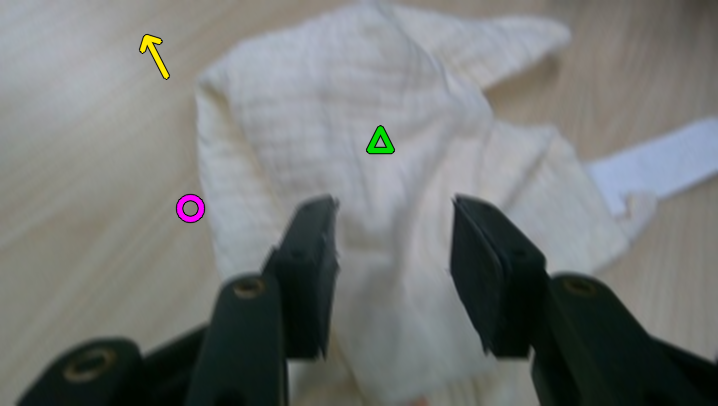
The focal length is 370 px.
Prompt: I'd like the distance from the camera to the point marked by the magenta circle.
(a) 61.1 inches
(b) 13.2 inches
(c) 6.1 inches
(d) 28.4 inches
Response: c

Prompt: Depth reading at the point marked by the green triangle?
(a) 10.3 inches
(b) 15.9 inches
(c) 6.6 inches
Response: c

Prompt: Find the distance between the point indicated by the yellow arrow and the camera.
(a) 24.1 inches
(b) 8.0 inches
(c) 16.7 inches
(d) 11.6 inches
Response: b

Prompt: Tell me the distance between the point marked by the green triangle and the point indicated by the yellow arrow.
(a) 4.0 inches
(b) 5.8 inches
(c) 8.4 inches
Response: b

